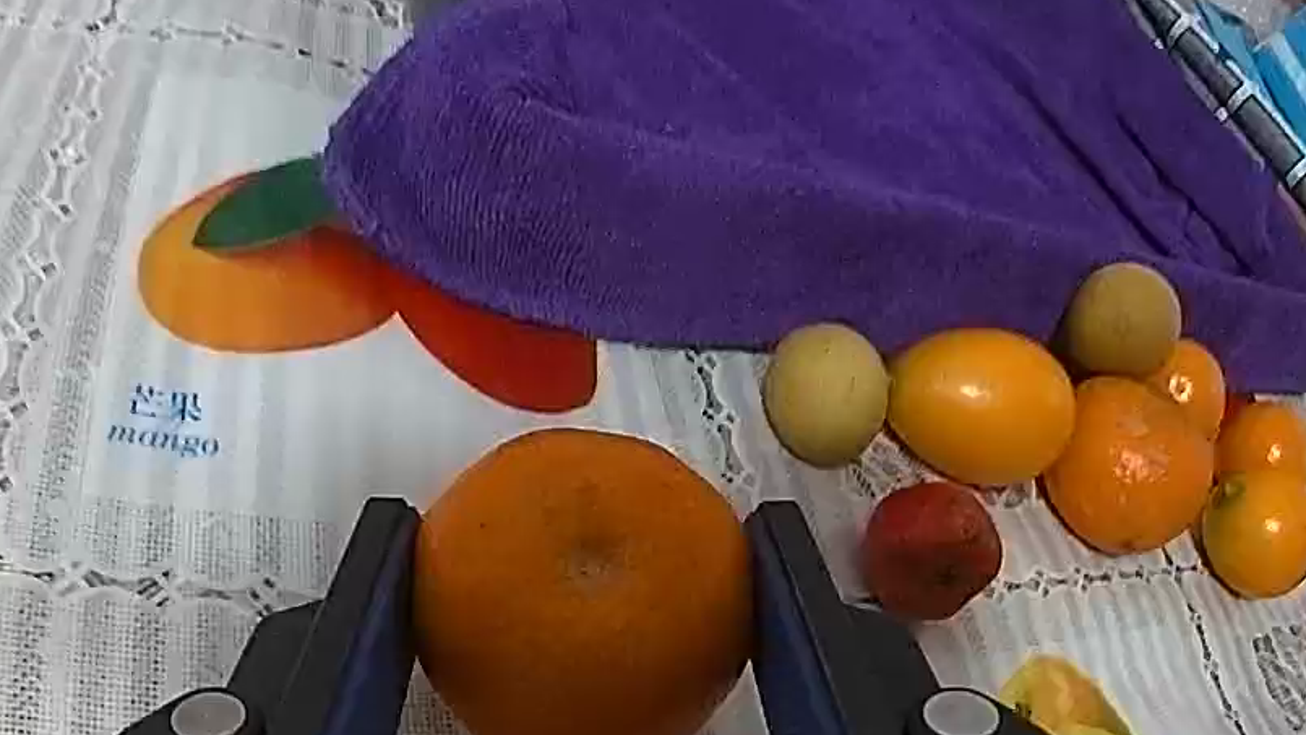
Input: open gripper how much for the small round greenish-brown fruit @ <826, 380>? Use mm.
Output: 23 millimetres
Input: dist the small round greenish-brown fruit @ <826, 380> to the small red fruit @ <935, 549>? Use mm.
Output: 36 millimetres
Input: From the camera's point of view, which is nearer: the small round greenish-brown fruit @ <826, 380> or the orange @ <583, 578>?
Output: The orange
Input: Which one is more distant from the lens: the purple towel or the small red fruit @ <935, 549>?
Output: The purple towel
